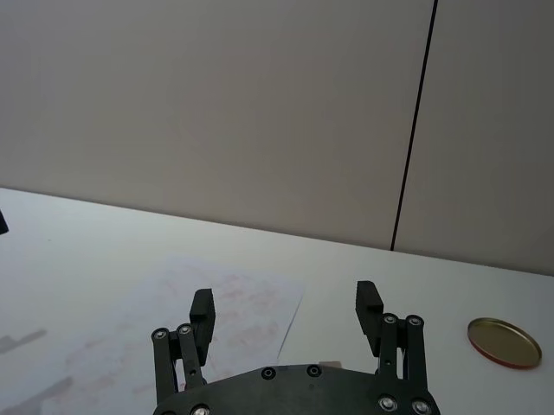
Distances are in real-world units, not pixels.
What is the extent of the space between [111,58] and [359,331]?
53.8 cm

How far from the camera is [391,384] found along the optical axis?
0.317ft

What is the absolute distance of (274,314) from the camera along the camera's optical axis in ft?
1.312

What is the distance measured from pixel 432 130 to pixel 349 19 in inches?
7.10

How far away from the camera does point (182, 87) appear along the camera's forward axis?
1.716 feet

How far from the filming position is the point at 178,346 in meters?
0.137

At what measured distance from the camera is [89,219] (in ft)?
1.971

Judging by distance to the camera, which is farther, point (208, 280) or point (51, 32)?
point (51, 32)

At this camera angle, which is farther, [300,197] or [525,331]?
[300,197]

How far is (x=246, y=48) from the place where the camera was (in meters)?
0.474

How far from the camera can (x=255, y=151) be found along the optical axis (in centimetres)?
53.4

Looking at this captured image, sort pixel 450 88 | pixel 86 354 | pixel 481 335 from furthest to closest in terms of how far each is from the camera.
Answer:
pixel 450 88, pixel 481 335, pixel 86 354

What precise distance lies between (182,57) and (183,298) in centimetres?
34.8

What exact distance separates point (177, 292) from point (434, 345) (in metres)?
0.304

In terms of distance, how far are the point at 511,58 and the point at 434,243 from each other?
26.1 cm

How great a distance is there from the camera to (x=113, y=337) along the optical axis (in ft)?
1.165

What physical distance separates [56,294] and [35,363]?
11.0 centimetres

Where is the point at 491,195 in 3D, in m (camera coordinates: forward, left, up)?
(0.465, -0.297, 0.016)

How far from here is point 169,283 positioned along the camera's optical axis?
1.456 feet

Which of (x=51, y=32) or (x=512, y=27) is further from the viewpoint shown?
(x=51, y=32)

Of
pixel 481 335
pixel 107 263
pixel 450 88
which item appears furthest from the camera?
pixel 107 263

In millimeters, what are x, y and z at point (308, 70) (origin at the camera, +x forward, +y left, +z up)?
(464, -46, 188)

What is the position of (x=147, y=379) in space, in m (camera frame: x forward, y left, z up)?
(0.311, 0.117, -0.158)
